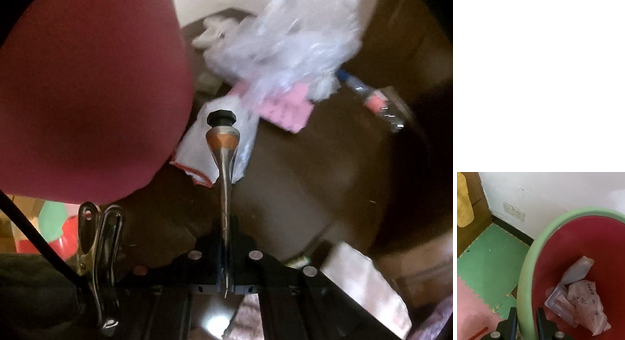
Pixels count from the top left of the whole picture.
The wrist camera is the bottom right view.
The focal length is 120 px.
I'd like to know which is nearer the camera: the spot at (x=477, y=287) or the crumpled bag at (x=588, y=304).
=> crumpled bag at (x=588, y=304)
Which lies at the greater depth: the tube at (x=577, y=270) or the spot at (x=535, y=197)?
=> spot at (x=535, y=197)
Does the spot at (x=522, y=303) sit beyond the 6 centimetres mark from the camera? Write 1 for yes and 0 for no.
=> 1
How far does the spot at (x=587, y=295) lie from the point of view of this shot (cm)? Digits only.
=> 25.3
Which one's further back, the spot at (x=604, y=320) or the spot at (x=594, y=209)?
=> spot at (x=604, y=320)
Would you say the spot at (x=547, y=339) lies more than 3.7 centimetres from where the camera is? Write 1 for yes and 0 for no.
=> 1
